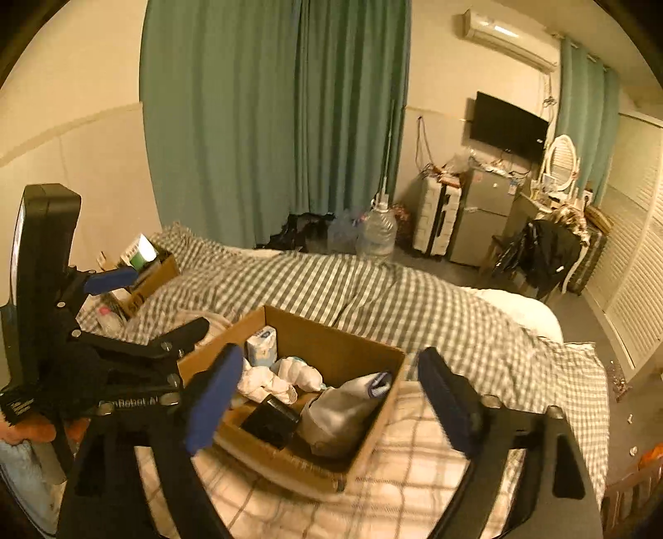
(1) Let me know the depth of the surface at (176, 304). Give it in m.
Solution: The surface at (176, 304) is at a depth of 0.459 m.
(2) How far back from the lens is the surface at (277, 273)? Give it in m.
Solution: From where the picture was taken, the surface at (277, 273) is about 0.501 m away.
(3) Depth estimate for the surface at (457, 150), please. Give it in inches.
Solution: From where the picture was taken, the surface at (457, 150) is about 69.6 in away.
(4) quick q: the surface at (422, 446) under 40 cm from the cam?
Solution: Yes
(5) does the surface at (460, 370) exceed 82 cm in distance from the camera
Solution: No
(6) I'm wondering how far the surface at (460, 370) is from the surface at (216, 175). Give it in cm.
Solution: As the crow flies, the surface at (216, 175) to the surface at (460, 370) is 133.3 cm.
